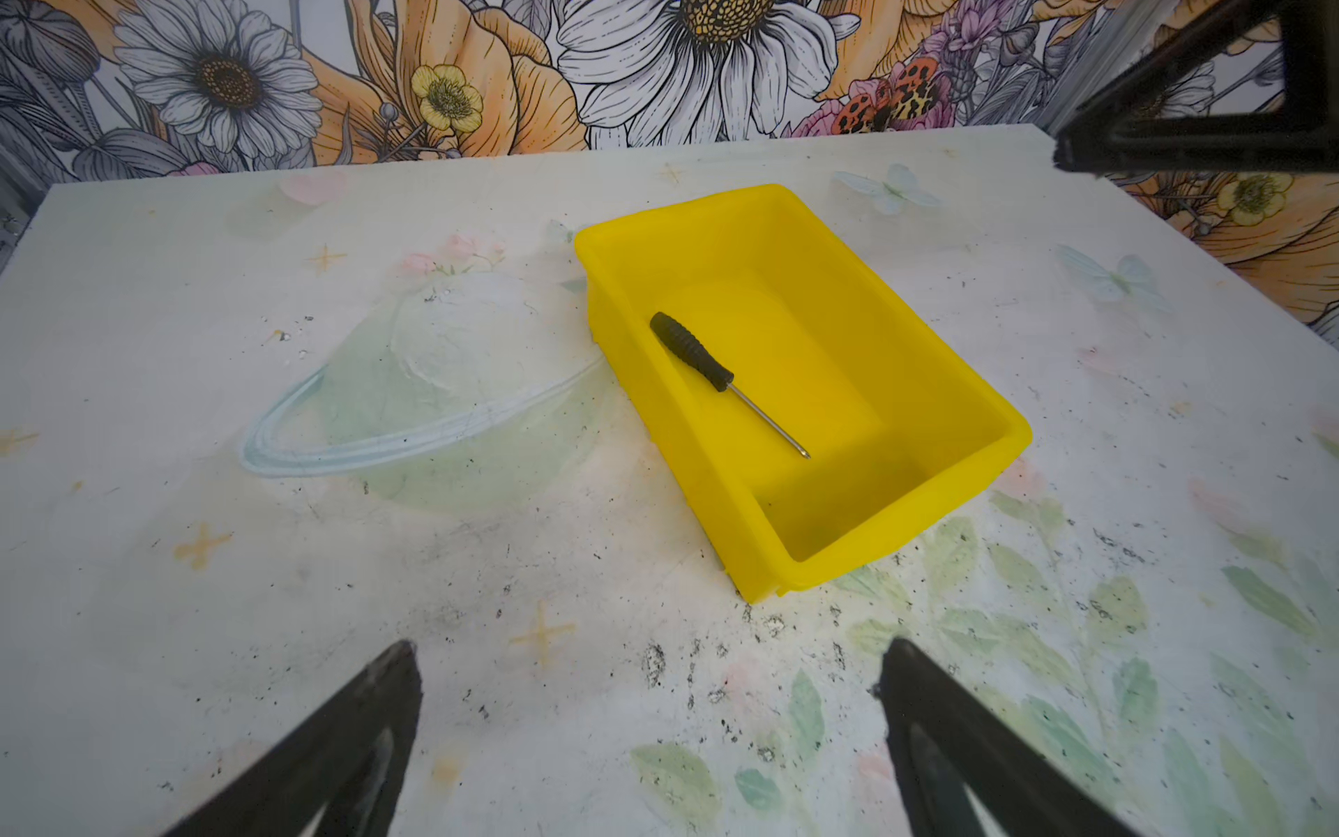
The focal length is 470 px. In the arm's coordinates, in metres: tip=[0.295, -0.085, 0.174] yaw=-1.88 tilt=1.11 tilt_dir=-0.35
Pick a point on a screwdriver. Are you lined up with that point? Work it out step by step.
Screwdriver: at (699, 361)
Spot straight below the gripper: (617, 738)
Error right in the picture ≈ 0.049 m
Error up in the picture ≈ 0.211 m
Picture right, in the arm's axes = (cos(yaw), sin(yaw)) = (cos(-1.88), sin(-1.88)) = (-0.304, -0.953)
Picture up, in the arm's axes = (-sin(yaw), cos(yaw)) = (0.953, -0.304)
Move = error right × picture right + error up × picture up = 0.049 × (-0.304, -0.953) + 0.211 × (0.953, -0.304) = (0.186, -0.111) m
Target = tip + move = (0.295, -0.085) + (0.186, -0.111) = (0.481, -0.196) m
Distance to move = √(0.186² + (-0.111)²) = 0.217 m
Lined up (within 0.02 m)? 0.217 ≥ 0.02, so no
